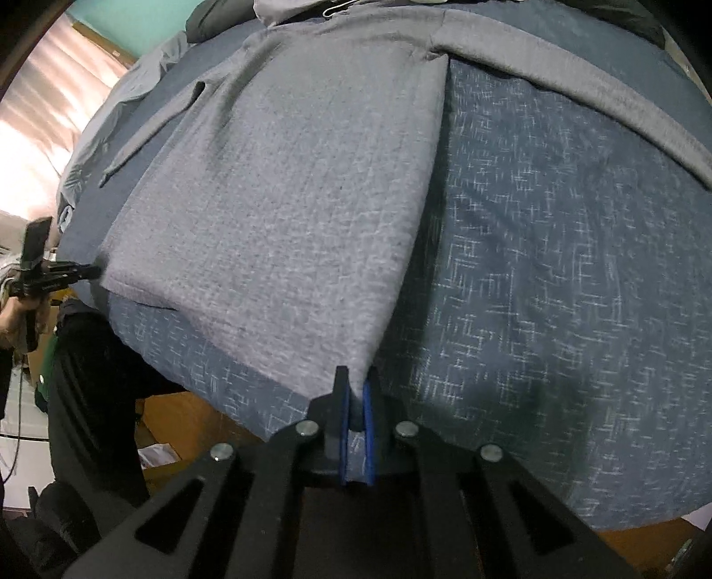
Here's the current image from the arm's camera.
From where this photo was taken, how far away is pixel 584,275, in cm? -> 13.2 centimeters.
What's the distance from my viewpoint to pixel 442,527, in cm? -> 4.1 centimeters.
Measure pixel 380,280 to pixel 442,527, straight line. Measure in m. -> 0.124 meters.
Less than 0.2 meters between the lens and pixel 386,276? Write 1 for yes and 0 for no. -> 1
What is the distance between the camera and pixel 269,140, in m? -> 0.241 meters.
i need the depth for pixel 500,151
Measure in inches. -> 7.1 inches.
